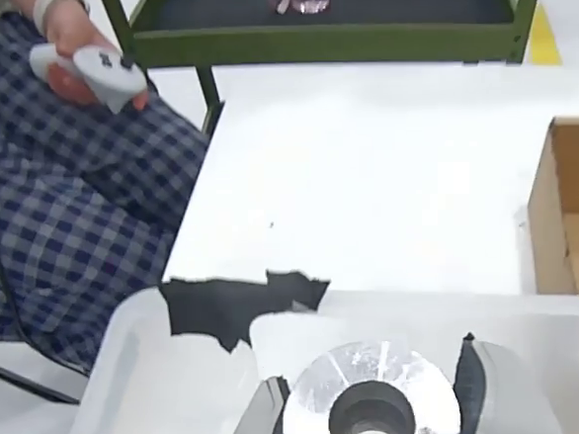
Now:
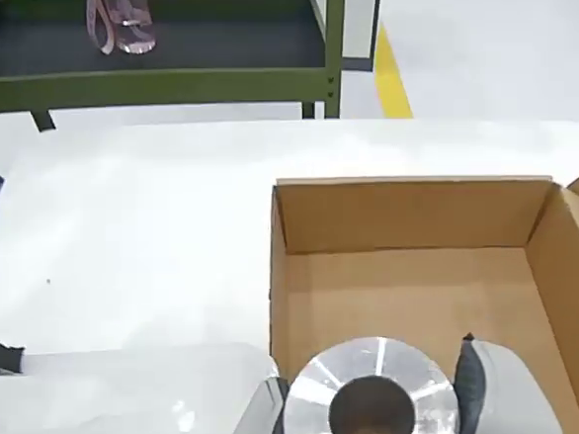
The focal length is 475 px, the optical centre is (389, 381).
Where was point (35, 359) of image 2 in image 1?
[333, 299]
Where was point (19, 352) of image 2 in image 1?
[322, 286]
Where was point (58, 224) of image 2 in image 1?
[277, 167]
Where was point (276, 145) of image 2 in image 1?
[502, 94]
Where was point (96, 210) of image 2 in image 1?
[315, 153]
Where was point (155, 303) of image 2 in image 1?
[384, 256]
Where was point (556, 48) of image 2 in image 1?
out of view
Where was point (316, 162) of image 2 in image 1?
[550, 113]
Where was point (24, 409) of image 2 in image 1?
[289, 359]
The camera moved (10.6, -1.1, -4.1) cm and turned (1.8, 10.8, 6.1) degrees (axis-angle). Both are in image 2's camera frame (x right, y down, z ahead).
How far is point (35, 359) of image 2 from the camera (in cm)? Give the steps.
In image 1: (333, 299)
Lens distortion: too large to triangulate
Depth ≈ 21.4 cm
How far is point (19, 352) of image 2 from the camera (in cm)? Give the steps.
In image 1: (322, 286)
Lens distortion: too large to triangulate
Depth ≈ 21.1 cm
